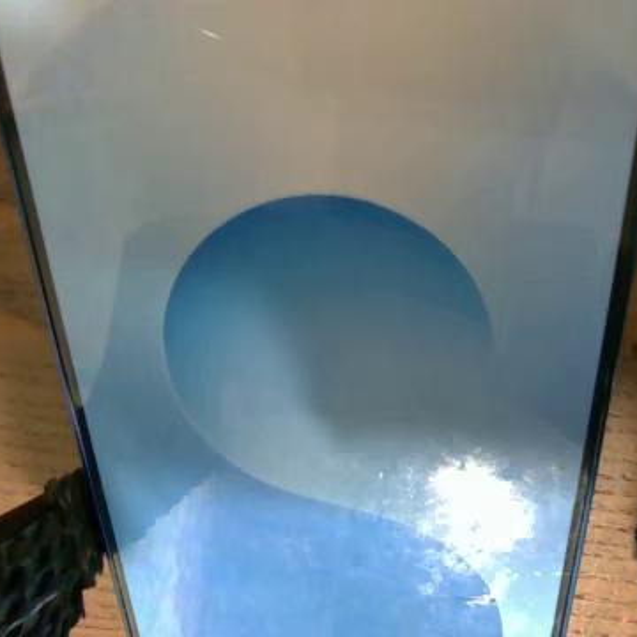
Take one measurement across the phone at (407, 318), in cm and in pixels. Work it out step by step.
Actual span ≈ 7.7 cm
Endpoints: (50, 318), (621, 318)
Apparent span = 621 − 50 = 571 px
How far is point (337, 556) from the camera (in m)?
0.092
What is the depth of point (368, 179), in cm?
6.8
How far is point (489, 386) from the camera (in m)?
0.079
